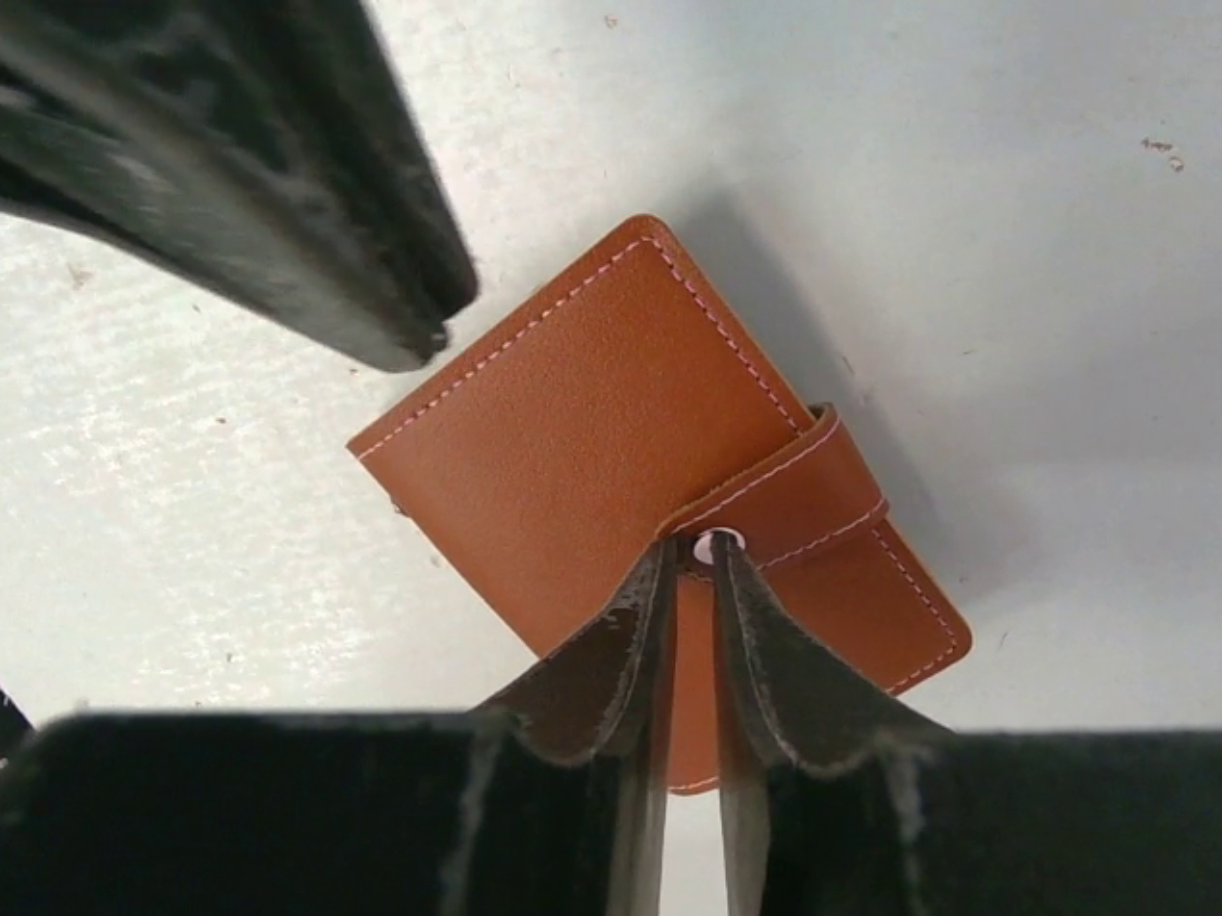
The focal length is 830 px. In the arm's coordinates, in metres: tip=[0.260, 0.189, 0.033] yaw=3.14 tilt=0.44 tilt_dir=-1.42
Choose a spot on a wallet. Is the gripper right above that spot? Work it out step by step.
Wallet: pixel (612, 432)
Spot straight below the gripper: (701, 494)
Gap right in the image ≈ -0.014 m
Gap up in the image ≈ 0.021 m
Image right, in the arm's axes = (cos(yaw), sin(yaw)) = (cos(3.14), sin(3.14)) = (-1.000, 0.002)
Image up, in the arm's axes = (-sin(yaw), cos(yaw)) = (-0.002, -1.000)
Move = gap right × image right + gap up × image up = -0.014 × (-1.000, 0.002) + 0.021 × (-0.002, -1.000) = (0.014, -0.021) m
New position = tip + move = (0.260, 0.189) + (0.014, -0.021) = (0.274, 0.168) m
Length of the move = √(0.014² + (-0.021)²) = 0.025 m
Lined up (within 0.02 m)? 0.025 ≥ 0.02, so no
